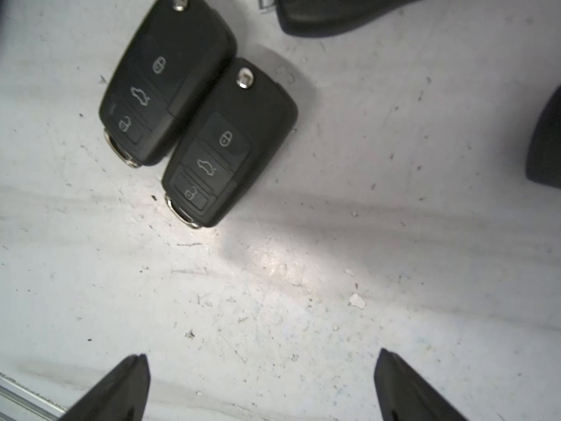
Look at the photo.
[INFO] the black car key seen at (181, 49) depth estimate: 9.8 centimetres
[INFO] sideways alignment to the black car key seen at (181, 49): left: 3.0 centimetres
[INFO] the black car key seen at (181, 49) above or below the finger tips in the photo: above
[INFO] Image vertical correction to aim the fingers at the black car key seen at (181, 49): up
